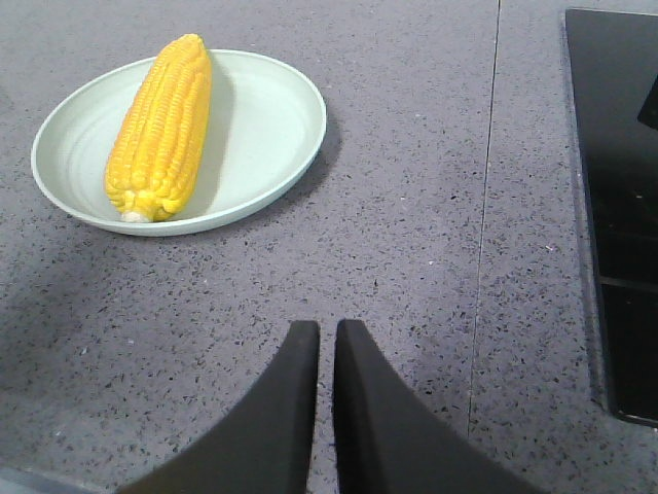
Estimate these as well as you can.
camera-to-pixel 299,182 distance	34.5cm
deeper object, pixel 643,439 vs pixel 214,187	pixel 214,187
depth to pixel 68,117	36.0cm
